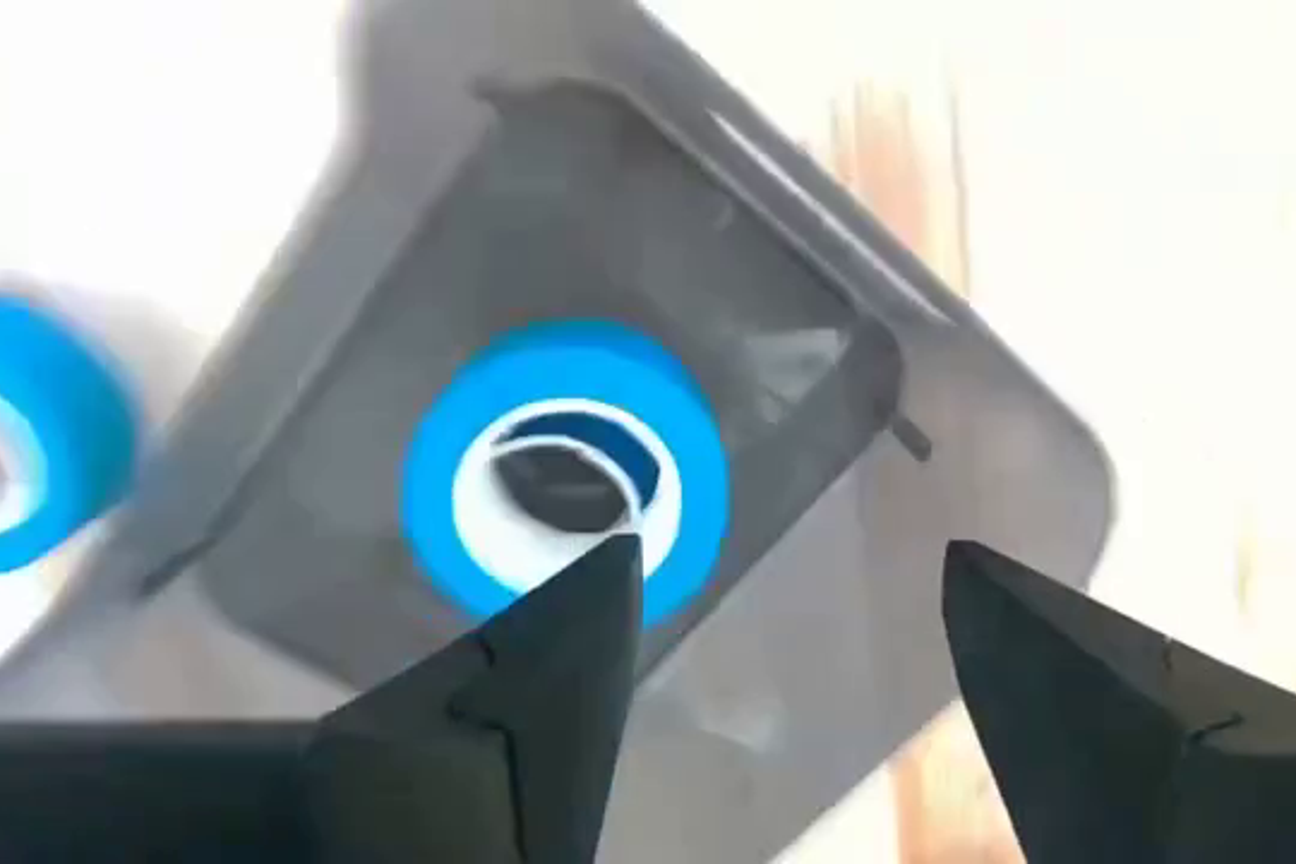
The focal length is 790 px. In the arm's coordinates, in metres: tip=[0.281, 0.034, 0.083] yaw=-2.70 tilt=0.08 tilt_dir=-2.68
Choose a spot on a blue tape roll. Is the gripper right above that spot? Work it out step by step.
Blue tape roll: pixel (25, 363)
Where the gripper would land: (736, 380)
Error right in the image ≈ -0.156 m
Error up in the image ≈ 0.013 m
Image right, in the arm's axes = (cos(yaw), sin(yaw)) = (cos(-2.70), sin(-2.70)) = (-0.904, -0.427)
Image up, in the arm's axes = (-sin(yaw), cos(yaw)) = (0.427, -0.904)
Move = error right × image right + error up × image up = -0.156 × (-0.904, -0.427) + 0.013 × (0.427, -0.904) = (0.147, 0.055) m
Target = tip + move = (0.281, 0.034) + (0.147, 0.055) = (0.428, 0.089) m
Distance to move = √(0.147² + 0.055²) = 0.157 m
Lined up (within 0.02 m)? 0.157 ≥ 0.02, so no
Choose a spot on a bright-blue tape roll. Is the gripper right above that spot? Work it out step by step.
Bright-blue tape roll: pixel (562, 370)
Where the gripper would land: (736, 380)
Error right in the image ≈ -0.037 m
Error up in the image ≈ 0.018 m
Image right, in the arm's axes = (cos(yaw), sin(yaw)) = (cos(-2.70), sin(-2.70)) = (-0.904, -0.427)
Image up, in the arm's axes = (-sin(yaw), cos(yaw)) = (0.427, -0.904)
Move = error right × image right + error up × image up = -0.037 × (-0.904, -0.427) + 0.018 × (0.427, -0.904) = (0.041, 0.000) m
Target = tip + move = (0.281, 0.034) + (0.041, 0.000) = (0.322, 0.034) m
Distance to move = √(0.041² + 0.000²) = 0.041 m
Lined up (within 0.02 m)? 0.041 ≥ 0.02, so no
